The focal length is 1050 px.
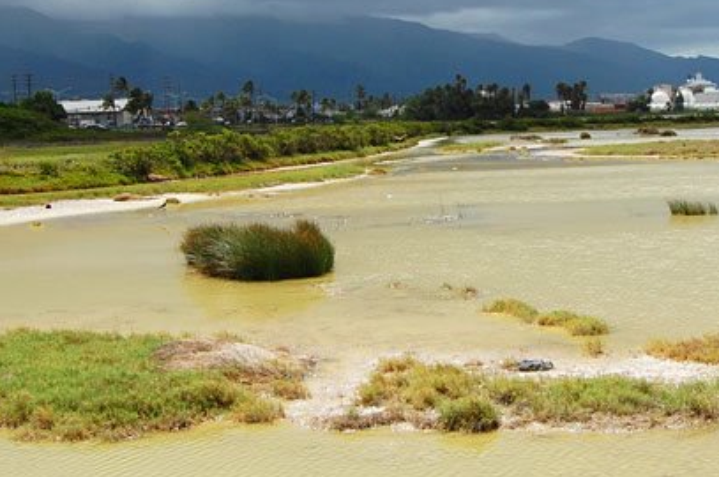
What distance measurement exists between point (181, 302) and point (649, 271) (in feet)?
36.9

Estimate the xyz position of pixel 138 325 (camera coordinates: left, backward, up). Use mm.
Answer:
(4272, -21634, -1675)

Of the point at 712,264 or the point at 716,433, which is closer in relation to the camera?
the point at 716,433

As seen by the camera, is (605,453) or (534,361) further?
(534,361)

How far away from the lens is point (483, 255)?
1211 inches

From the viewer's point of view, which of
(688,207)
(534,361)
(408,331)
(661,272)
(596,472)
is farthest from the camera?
(688,207)

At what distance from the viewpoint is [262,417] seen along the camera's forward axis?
13.9 m

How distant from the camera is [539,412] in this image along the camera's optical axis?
43.5ft

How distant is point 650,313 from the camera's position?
800 inches

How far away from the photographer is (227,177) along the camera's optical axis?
7743cm

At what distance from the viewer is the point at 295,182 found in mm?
70243

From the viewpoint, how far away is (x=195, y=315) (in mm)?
22951

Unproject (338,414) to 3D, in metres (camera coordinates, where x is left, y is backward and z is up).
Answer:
(0.24, -13.91, -2.24)

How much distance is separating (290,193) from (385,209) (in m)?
14.2

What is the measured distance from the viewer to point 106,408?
14211mm

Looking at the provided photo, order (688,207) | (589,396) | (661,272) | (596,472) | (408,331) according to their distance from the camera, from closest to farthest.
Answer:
(596,472) < (589,396) < (408,331) < (661,272) < (688,207)

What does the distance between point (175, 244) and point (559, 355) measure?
22.2 m

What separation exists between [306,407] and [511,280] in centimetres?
1231

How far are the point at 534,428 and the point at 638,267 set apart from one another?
47.8ft

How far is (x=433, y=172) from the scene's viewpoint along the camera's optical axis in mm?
77198

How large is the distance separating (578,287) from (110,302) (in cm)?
1069

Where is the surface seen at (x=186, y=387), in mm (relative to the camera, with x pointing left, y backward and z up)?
(2254, -14621, -1953)

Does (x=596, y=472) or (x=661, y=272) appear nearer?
(x=596, y=472)
